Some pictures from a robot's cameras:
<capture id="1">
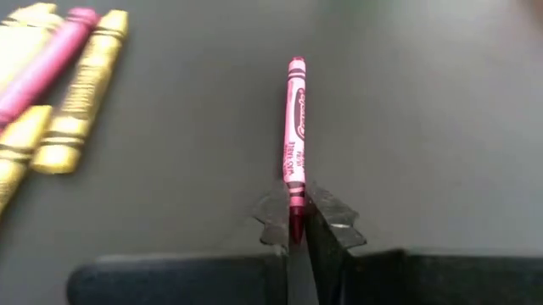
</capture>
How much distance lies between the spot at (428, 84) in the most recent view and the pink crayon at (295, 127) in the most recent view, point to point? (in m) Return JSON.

{"estimate_m": 0.111}

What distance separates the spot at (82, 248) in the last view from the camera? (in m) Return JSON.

{"estimate_m": 0.089}

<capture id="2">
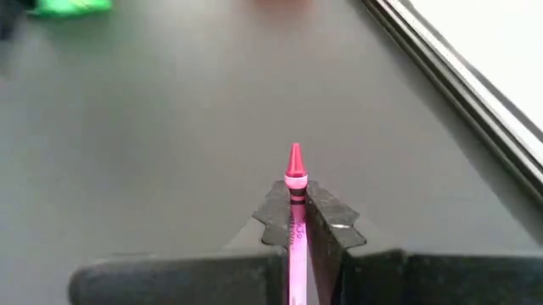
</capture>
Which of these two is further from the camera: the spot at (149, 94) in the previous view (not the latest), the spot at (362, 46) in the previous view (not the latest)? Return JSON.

{"estimate": "spot at (362, 46) in the previous view (not the latest)"}

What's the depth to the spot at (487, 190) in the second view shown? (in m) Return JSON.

{"estimate_m": 0.240}

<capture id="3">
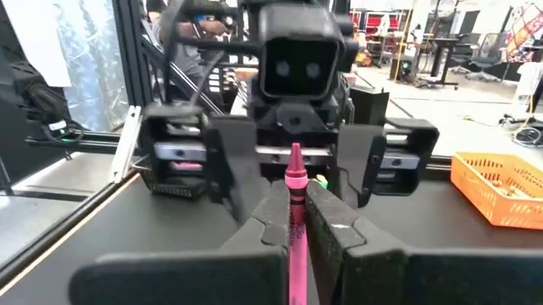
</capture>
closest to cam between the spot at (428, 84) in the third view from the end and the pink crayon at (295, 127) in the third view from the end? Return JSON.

{"estimate": "pink crayon at (295, 127) in the third view from the end"}

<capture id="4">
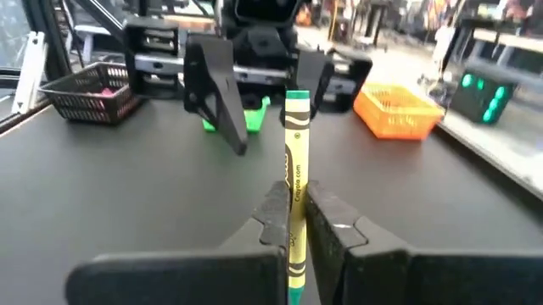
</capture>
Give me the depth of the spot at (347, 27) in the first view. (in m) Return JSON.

{"estimate_m": 0.190}

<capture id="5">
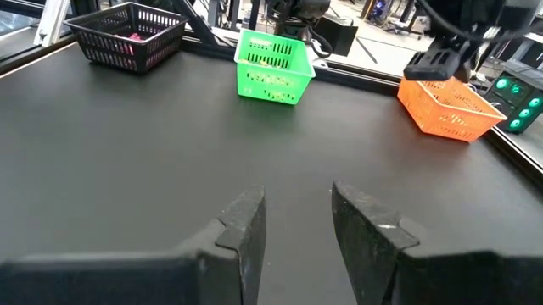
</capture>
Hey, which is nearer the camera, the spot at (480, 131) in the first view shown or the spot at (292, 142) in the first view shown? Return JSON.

{"estimate": "spot at (292, 142) in the first view shown"}

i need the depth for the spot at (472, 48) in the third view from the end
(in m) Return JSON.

{"estimate_m": 4.120}

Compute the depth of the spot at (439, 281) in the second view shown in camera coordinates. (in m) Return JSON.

{"estimate_m": 0.040}

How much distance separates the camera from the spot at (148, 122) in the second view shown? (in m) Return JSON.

{"estimate_m": 0.266}

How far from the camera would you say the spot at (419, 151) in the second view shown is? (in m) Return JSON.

{"estimate_m": 0.259}

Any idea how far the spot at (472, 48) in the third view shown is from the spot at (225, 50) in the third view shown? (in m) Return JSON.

{"estimate_m": 5.221}

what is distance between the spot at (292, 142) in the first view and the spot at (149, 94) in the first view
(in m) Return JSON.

{"estimate_m": 0.069}

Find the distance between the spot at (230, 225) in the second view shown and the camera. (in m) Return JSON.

{"estimate_m": 0.218}

